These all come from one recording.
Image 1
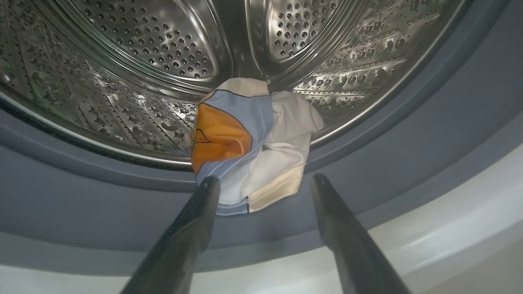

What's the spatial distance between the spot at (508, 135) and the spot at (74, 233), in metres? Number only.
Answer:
0.221
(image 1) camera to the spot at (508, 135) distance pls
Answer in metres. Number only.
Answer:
0.099
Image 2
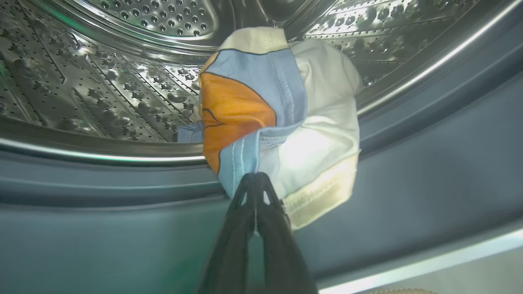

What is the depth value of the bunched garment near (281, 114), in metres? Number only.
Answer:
0.123
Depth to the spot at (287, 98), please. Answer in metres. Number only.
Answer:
0.124
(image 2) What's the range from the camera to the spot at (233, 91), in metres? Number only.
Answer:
0.124
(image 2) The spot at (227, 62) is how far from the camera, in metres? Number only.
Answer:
0.129
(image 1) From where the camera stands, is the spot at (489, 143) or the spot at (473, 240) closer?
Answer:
spot at (489, 143)
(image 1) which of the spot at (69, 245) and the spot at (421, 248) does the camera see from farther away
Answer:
spot at (421, 248)
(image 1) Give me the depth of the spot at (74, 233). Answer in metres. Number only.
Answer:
0.123
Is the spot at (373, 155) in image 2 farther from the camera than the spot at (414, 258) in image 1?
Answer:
No.
